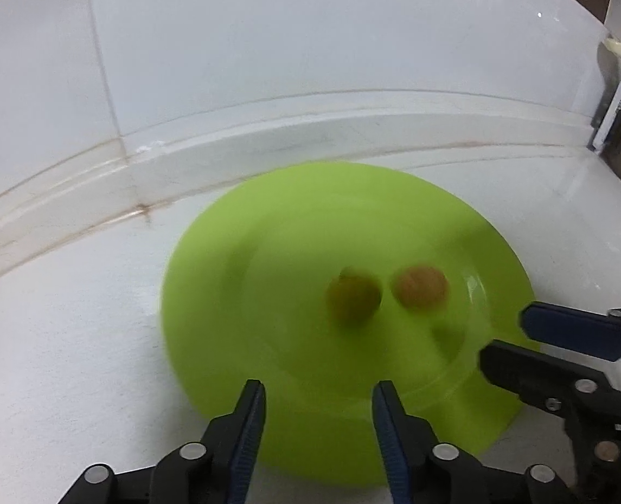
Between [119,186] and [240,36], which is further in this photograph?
[119,186]

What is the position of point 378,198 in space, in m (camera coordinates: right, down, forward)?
(0.049, -0.040, 0.238)

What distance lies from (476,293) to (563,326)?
7.3 cm

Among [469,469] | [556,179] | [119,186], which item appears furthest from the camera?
[556,179]

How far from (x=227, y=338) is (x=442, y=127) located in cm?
29.4

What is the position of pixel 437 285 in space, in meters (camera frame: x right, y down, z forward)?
(0.069, 0.017, 0.171)

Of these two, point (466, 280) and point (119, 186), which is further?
point (119, 186)

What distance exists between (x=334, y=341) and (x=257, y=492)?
0.09 m

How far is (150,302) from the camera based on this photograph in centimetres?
18.5

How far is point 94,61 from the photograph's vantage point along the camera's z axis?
162 millimetres

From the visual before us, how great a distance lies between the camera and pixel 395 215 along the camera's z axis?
9.08 inches

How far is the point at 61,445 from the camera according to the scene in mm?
119

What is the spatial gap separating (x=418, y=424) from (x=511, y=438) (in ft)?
0.33

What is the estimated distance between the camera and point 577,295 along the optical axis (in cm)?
20.1

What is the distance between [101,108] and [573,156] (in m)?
0.60

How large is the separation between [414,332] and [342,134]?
0.18 meters

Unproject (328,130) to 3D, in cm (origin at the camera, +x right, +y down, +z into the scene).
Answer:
(1.4, -10.4, 27.1)

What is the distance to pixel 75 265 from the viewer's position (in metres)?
0.20

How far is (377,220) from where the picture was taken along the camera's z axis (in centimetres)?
22.9

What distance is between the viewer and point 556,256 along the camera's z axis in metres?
0.23

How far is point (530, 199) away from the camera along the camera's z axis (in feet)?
0.93

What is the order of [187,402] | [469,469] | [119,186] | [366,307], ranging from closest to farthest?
[469,469], [187,402], [366,307], [119,186]

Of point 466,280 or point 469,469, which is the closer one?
point 469,469
